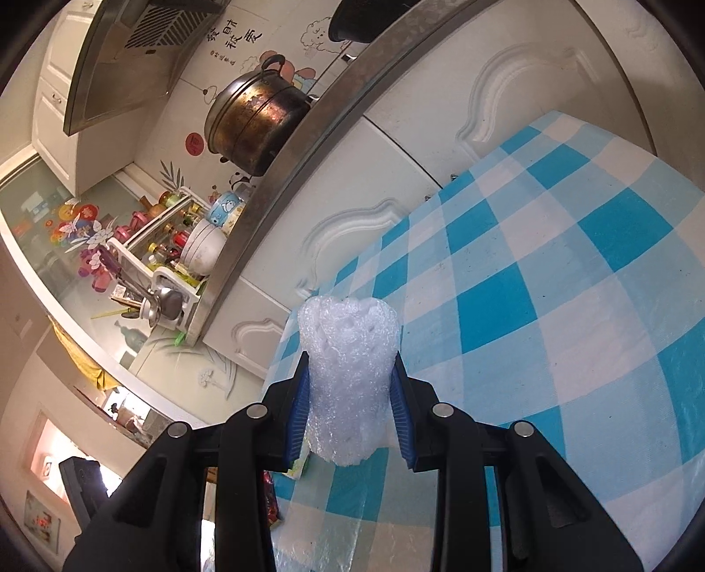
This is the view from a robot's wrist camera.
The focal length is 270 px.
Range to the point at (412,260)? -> Roughly 30.4 centimetres.
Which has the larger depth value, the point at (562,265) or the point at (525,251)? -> The point at (525,251).
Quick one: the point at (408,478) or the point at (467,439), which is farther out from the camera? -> The point at (408,478).
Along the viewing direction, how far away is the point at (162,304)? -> Roughly 62.6 centimetres.
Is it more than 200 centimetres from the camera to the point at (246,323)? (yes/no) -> No.
